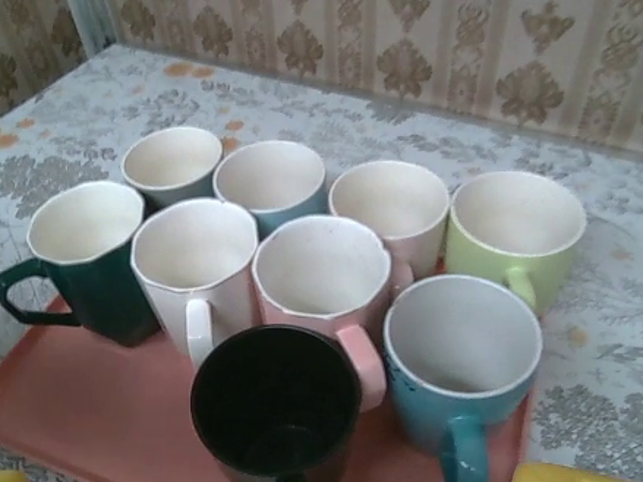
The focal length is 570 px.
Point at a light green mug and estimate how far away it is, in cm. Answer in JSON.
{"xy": [517, 224], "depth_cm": 39.9}
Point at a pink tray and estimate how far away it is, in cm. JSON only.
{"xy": [91, 408], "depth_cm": 42.1}
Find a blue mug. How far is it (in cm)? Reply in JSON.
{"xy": [274, 178], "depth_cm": 45.0}
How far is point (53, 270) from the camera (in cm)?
37.6
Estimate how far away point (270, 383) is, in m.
0.35
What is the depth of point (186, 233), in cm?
40.1
